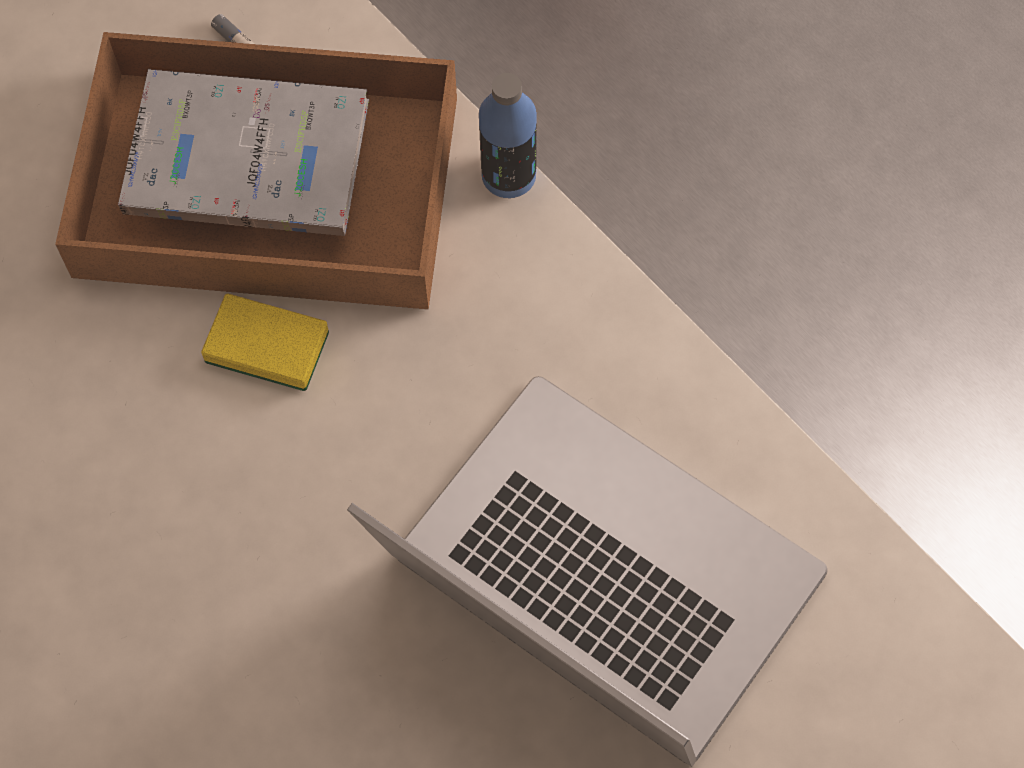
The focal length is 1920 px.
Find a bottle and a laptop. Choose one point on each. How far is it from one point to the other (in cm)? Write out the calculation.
Bottle: pixel (507, 138), depth ≈ 195.0 cm
Laptop: pixel (610, 567), depth ≈ 187.6 cm
Offset in the image plane ≈ 44.0 cm
Depth offset = 195.0 − 187.6 = 7.4 cm
Total distance = √(offset in the image plane² + depth offset²) = √(44.0² + 7.4²) = 44.6 cm
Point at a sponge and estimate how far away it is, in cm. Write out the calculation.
Pixel: (265, 342)
Edges: (212, 326), (318, 357)
Apparent span = √((318 − 212)² + (357 − 326)²) = 110 px
Physical span ≈ 11.5 cm
Distance = focal length × physical span / apparent span = 1920 × 11.5 / 110 = 200.7 cm
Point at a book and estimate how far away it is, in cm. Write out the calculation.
Pixel: (245, 152)
Edges: (132, 140), (357, 163)
Apparent span = √((357 − 132)² + (163 − 140)²) = 226 px
Physical span ≈ 24.0 cm
Distance = focal length × physical span / apparent span = 1920 × 24.0 / 226 = 203.9 cm
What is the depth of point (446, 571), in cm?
165.3
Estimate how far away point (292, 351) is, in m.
1.963
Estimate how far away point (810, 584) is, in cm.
186.7
